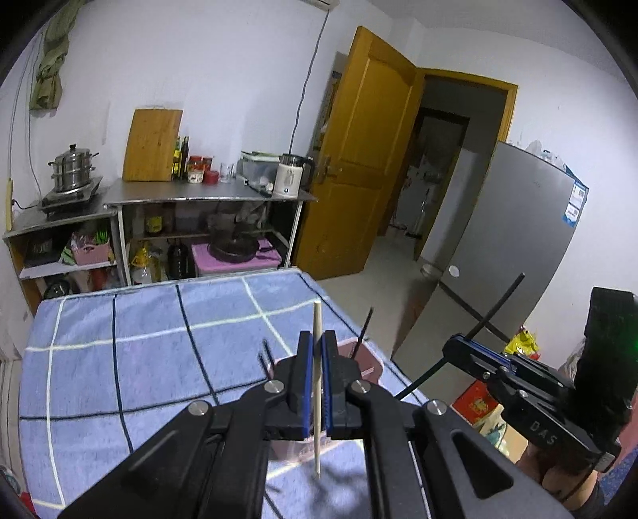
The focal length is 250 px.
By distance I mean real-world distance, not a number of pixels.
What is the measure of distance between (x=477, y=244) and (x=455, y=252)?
4.90 inches

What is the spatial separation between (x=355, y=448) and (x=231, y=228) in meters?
1.458

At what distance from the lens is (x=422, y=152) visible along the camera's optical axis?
315.9 centimetres

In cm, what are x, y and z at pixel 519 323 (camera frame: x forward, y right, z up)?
(78.8, 89.6, -21.4)

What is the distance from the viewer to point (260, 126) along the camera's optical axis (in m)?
1.394

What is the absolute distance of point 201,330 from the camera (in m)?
0.440

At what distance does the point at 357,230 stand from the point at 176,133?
1523 millimetres

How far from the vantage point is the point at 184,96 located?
100.6cm

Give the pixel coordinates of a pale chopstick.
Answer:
(317,399)

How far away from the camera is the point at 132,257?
45.50 inches

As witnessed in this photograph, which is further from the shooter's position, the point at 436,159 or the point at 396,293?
the point at 436,159

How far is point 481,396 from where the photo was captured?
3.299 ft

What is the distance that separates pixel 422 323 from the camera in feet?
4.053

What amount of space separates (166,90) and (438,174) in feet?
12.041

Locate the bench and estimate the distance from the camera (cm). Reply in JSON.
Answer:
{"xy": [140, 359], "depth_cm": 33.3}

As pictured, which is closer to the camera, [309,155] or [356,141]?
[356,141]

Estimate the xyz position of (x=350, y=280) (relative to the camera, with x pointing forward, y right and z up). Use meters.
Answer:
(2.175, 0.312, -0.051)

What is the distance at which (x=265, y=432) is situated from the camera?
0.064 meters

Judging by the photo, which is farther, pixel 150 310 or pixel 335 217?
pixel 335 217
